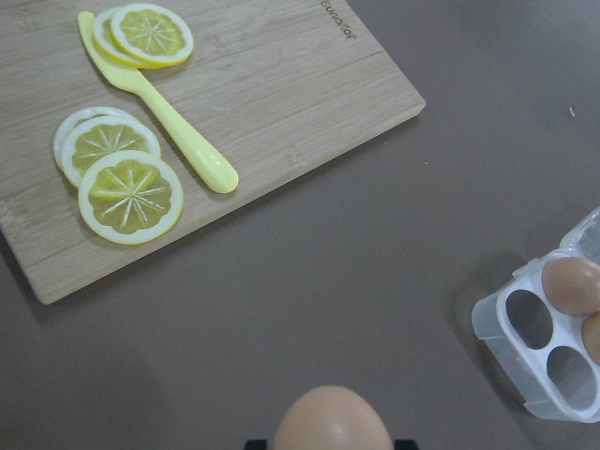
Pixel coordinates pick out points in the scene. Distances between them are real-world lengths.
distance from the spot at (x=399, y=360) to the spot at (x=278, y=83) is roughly 22.7 centimeters
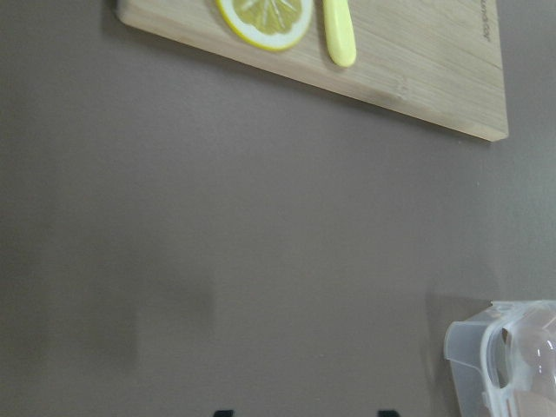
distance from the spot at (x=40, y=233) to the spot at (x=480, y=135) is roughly 34.5 centimeters
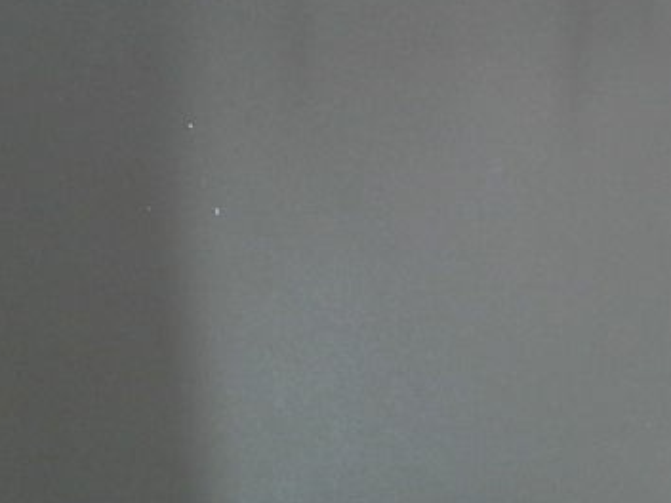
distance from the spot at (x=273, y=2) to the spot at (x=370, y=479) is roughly 18.5 centimeters
